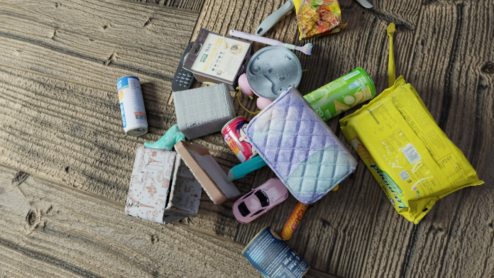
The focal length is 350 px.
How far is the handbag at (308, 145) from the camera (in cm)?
66.0
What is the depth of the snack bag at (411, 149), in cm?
67.2
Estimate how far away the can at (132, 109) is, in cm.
82.4
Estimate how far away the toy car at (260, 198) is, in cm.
72.2
